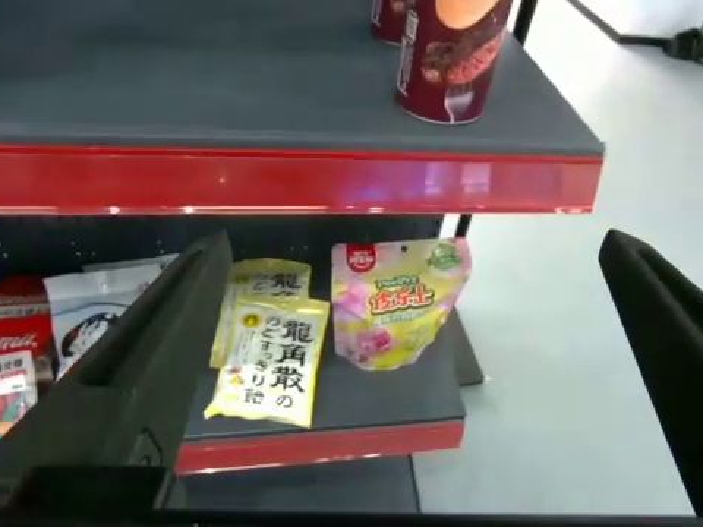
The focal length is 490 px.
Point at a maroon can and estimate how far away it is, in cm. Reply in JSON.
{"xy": [454, 30], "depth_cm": 28.9}
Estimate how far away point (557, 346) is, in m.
1.424
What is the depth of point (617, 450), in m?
1.220
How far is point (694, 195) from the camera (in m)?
2.103
